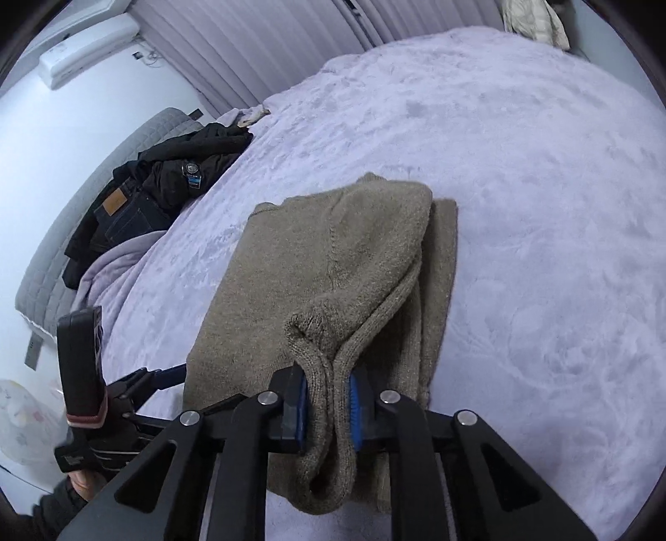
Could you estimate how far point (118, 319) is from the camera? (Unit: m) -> It's roughly 0.545 m from the lens.
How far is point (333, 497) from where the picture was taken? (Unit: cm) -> The camera is 8.0 cm from point (333, 497).
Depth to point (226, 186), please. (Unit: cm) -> It's 53.2 cm away.
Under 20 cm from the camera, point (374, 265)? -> yes
